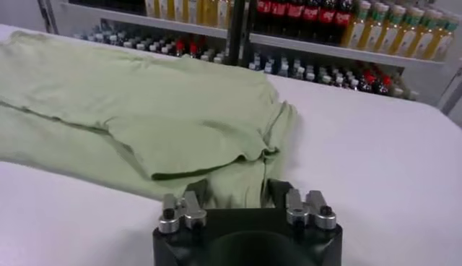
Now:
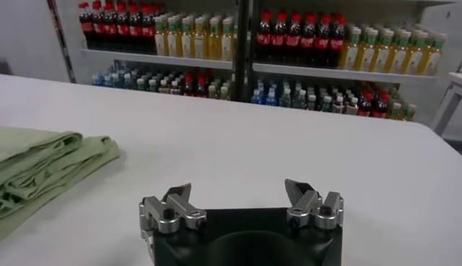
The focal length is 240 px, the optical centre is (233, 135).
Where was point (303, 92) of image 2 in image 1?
[302, 70]
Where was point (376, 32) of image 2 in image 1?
[386, 7]
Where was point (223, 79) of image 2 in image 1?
[217, 49]
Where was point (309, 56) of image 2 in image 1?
[311, 30]
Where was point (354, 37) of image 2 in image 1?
[362, 12]
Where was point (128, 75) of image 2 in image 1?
[115, 37]
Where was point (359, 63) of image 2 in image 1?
[364, 42]
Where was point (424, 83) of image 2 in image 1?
[430, 69]
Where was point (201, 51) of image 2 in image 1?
[194, 15]
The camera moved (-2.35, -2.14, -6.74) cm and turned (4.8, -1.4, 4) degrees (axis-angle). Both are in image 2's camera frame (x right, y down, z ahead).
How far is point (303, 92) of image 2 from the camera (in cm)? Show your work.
Match in image 1: (302, 70)
Lens distortion: small
Without the rotation = (302, 70) rotated by (-4.8, 1.4, -4) degrees = (303, 86)
Parallax in y = 86 − 92 = -6 px, too small to triangulate
Estimated depth ≈ 128.5 cm
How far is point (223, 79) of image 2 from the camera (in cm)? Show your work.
Match in image 1: (217, 49)
Lens distortion: small
Without the rotation = (217, 49) rotated by (-4.8, 1.4, -4) degrees = (218, 72)
Parallax in y = 72 − 79 = -7 px, too small to triangulate
Estimated depth ≈ 149.9 cm
